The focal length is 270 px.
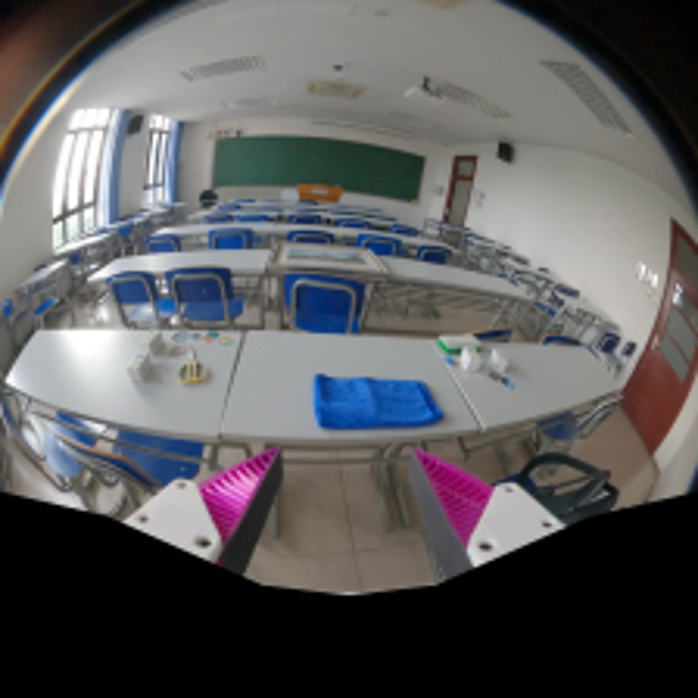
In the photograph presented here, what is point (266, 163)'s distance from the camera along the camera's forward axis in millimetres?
5474

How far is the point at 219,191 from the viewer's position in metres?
5.61

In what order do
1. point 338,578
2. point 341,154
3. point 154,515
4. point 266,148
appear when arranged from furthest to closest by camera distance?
point 341,154 > point 266,148 > point 338,578 > point 154,515

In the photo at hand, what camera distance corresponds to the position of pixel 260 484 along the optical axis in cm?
10.7

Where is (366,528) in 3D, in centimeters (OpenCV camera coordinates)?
(7.4, 80.0, 101.8)

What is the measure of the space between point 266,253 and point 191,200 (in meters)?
6.46

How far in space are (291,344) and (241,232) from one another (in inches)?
66.88

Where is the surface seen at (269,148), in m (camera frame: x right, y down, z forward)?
(-2.004, -5.019, 5.233)

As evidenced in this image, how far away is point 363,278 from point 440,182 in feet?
22.95

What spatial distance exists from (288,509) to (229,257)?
4.489 feet

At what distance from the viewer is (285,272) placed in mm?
1321

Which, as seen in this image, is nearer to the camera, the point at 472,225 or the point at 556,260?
the point at 556,260

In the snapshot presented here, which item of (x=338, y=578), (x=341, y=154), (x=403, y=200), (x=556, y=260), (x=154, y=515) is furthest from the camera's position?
(x=403, y=200)

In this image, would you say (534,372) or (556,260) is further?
(556,260)

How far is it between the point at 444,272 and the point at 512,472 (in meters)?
1.37

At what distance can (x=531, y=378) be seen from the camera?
0.82 metres

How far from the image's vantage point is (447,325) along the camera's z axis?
281.1cm

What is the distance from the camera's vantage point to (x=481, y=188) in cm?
480.8

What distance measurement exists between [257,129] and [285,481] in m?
7.49

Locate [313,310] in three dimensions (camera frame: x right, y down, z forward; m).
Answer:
(-0.178, -0.187, 1.329)

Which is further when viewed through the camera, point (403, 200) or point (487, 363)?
point (403, 200)

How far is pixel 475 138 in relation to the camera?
13.890 feet

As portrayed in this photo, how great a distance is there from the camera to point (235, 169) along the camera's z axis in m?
5.36
